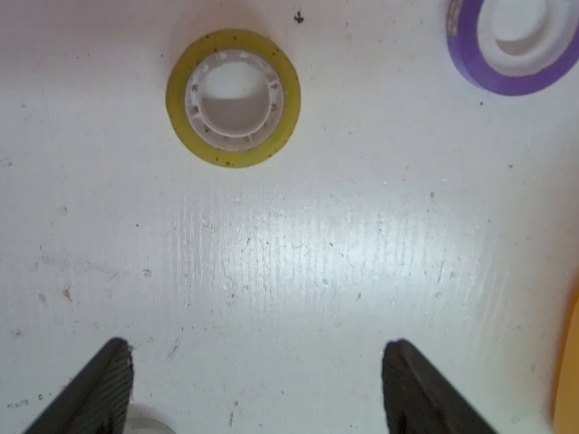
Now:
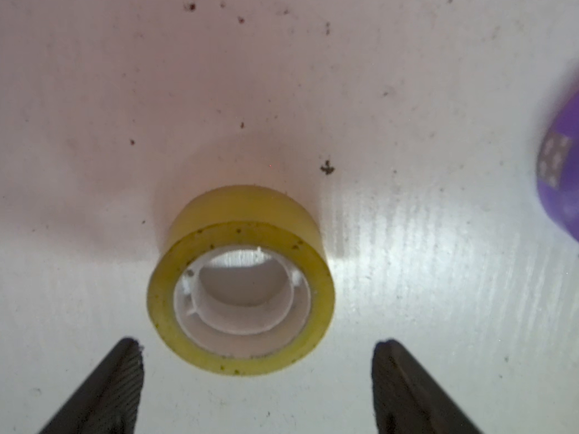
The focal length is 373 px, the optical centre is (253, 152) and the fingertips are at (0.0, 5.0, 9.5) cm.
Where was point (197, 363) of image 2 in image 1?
[198, 154]
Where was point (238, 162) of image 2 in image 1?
[235, 9]
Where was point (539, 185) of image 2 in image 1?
[448, 40]
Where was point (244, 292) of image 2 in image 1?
[234, 120]
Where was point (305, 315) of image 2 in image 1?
[279, 116]
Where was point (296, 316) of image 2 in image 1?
[272, 121]
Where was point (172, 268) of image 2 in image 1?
[185, 67]
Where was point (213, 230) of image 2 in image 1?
[216, 37]
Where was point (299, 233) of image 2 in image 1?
[276, 47]
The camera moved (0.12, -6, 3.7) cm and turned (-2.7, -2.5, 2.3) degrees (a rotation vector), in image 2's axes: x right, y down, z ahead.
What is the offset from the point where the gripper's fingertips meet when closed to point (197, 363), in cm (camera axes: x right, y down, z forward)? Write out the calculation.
Match in image 1: (198, 154)
Lens distortion: small
Without the rotation = (198, 154) rotated by (2.7, 2.5, -2.3) degrees = (214, 138)
Shift in y = 138 - 363 = -225 px
Pixels from centre = 138 - 152 = -14 px
Depth = (focal length · move down - pixels from centre · move ahead) / shift = (373 · (-6) - (-14) · 3.7) / (-225) = (-2238 - (-51.8)) / (-225) = -2186.2 / (-225) = 9.7 cm
Right of the camera ≈ -1.5 cm
Down from the camera ≈ 5.2 cm
Offset = (right, down, depth) - fingertips = (-1.5, 5.2, 9.7) - (0.0, 5.0, 9.5) = (-1.5, 0.2, 0.2) cm
Would closing now pinch that exact spot? yes
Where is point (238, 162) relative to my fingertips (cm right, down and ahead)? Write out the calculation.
Match in image 1: (235, 9)
Lens distortion: small
Without the rotation = (235, 9) rotated by (2.7, 2.5, -2.3) degrees = (245, -11)
Shift in y = -11 - 162 = -173 px
Pixels from centre = -11 - 152 = -163 px
Depth = (focal length · move down - pixels from centre · move ahead) / shift = (373 · (-6) - (-163) · 3.7) / (-173) = (-2238 - (-603.1)) / (-173) = -1634.9 / (-173) = 9.5 cm
Right of the camera = (x - centre x) · depth / focal length = (238 - 253) · 9.5 / 373 = -0.4 cm
Down from the camera = (y - centre y) · depth / focal length = (162 - 152) · 9.5 / 373 = 0.3 cm
Offset = (right, down, depth) - fingertips = (-0.4, 0.3, 9.5) - (0.0, 5.0, 9.5) = (-0.4, -4.7, 0.0) cm
Would closing now pinch that exact spot? no
